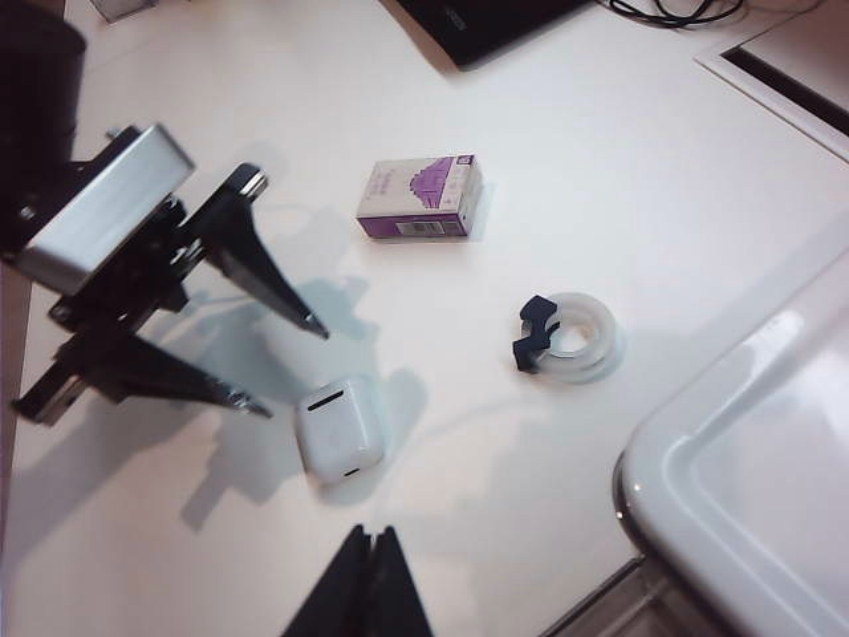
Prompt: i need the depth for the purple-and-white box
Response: Roughly 39.5 cm

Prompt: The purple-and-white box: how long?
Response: Roughly 7.9 cm

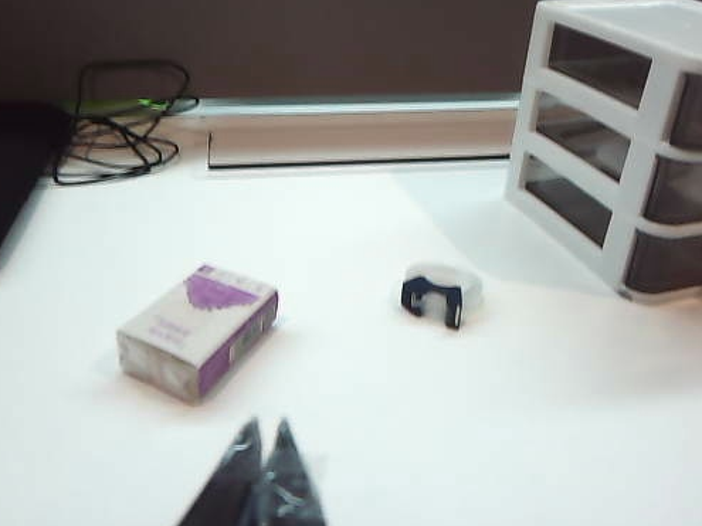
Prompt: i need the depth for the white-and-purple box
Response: Roughly 32.4 cm

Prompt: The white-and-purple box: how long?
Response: Roughly 7.8 cm

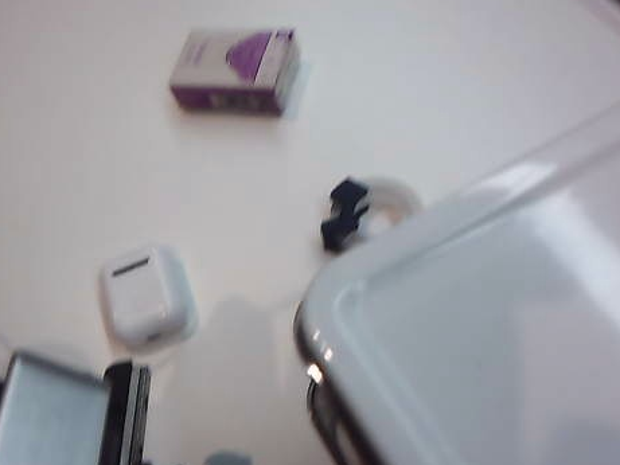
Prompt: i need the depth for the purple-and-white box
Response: Roughly 39.1 cm

